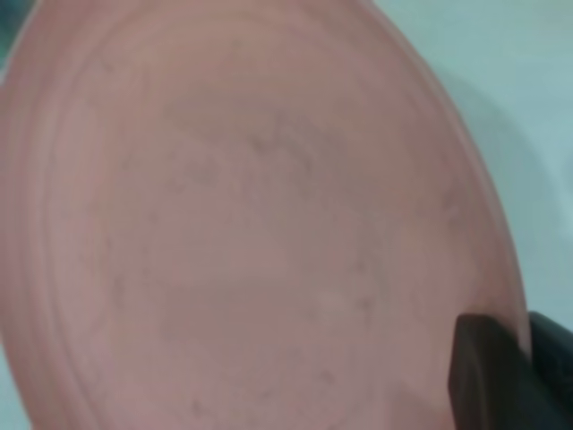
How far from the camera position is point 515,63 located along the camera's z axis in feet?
0.886

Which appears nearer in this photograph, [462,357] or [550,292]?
[462,357]

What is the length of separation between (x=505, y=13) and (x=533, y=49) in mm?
23

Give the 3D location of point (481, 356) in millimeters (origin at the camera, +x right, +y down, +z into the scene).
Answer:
(38, 26, 103)

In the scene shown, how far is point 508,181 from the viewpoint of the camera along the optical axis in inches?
10.78

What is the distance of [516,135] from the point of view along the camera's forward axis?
27.2 centimetres

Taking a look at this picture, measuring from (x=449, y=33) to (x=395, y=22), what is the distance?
0.029m

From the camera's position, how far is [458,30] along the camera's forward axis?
11.00 inches

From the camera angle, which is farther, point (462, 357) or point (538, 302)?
point (538, 302)

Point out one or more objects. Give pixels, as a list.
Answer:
- plate [252,225]

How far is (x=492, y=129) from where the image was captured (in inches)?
10.86

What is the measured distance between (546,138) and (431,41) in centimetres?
7.5

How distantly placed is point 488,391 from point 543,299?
0.201 metres

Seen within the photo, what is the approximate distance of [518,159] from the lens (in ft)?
0.891

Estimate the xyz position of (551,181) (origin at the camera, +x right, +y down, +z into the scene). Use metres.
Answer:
(0.131, -0.019, 0.266)

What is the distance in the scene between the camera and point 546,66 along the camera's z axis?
264 millimetres

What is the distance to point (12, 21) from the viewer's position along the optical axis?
403mm
